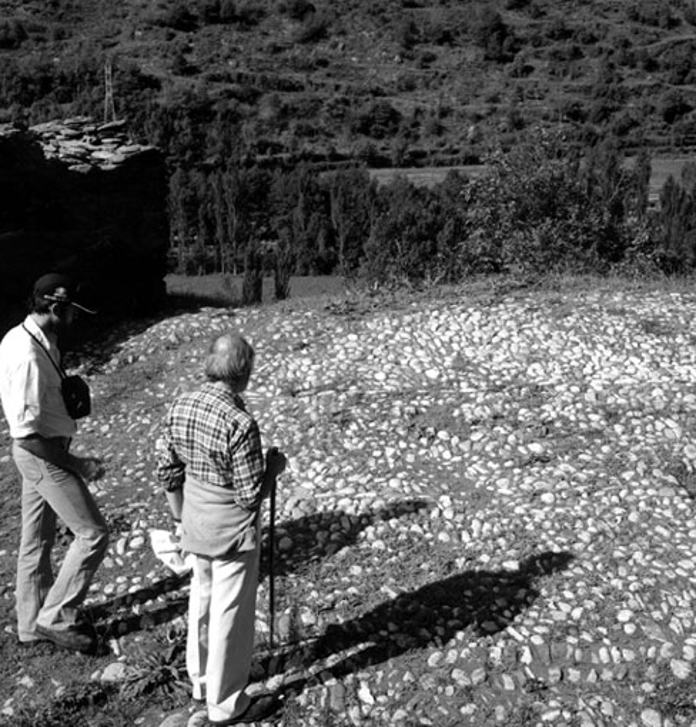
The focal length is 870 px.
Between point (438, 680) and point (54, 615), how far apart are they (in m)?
2.71

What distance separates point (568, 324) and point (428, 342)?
207 centimetres

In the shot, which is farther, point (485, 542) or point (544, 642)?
point (485, 542)

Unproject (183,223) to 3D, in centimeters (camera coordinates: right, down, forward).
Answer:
(-983, -838, 5180)

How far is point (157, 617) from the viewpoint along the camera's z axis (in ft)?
21.8

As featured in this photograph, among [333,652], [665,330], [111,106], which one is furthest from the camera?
[111,106]

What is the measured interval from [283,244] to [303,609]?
145 feet

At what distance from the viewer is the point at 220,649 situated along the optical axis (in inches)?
201

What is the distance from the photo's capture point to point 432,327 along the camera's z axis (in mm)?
12788

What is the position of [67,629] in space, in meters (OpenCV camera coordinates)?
(-1.98, 1.88, 6.11)

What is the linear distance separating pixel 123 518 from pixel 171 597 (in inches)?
59.0

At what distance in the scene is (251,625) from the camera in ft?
17.1

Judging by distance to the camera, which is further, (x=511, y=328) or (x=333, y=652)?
(x=511, y=328)

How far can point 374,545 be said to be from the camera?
25.1ft

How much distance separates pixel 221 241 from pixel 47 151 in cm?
3573

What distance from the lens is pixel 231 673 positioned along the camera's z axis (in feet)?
17.3

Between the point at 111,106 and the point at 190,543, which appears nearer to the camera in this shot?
the point at 190,543

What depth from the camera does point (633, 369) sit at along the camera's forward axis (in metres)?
11.3

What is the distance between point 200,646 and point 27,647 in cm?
174

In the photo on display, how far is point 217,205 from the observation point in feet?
169

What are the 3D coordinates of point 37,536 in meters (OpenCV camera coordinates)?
(-2.15, 1.20, 5.99)

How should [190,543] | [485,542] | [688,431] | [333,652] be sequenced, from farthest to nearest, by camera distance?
[688,431] → [485,542] → [333,652] → [190,543]

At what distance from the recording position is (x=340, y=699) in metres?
5.79
